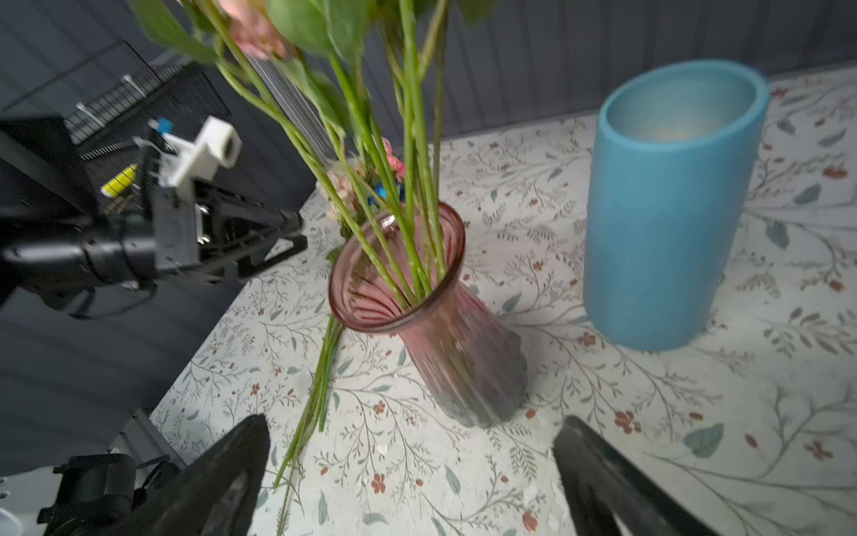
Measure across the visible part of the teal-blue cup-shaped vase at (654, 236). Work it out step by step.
Real span ≈ 21.4 cm
Edge pixels: (629, 347), (695, 61)
Apparent span = √((695 - 629)² + (347 - 61)²) = 294 px
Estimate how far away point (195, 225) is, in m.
0.225
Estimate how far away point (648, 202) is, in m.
0.175
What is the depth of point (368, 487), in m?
0.329
